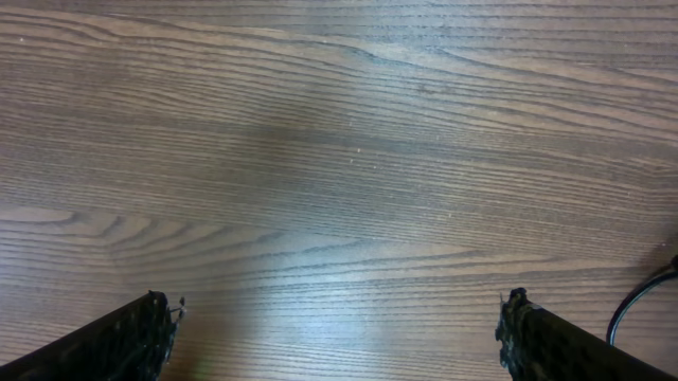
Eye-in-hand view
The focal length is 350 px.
What's the camera depth reading for pixel <373, 36>?
It's roughly 10.2 in from the lens.
What's the z-distance of pixel <388, 158> from the camera?
11.3 in.
Please report the distance between the lens and pixel <252, 71>.
Roughly 10.5 in.
Estimate the camera's range to pixel <230, 50>.
I'd say 10.4 in.
Camera distance of pixel <344, 70>?
Close to 10.5 in.
What is the distance between the camera and pixel <512, 28>?
I'd estimate 10.1 in.
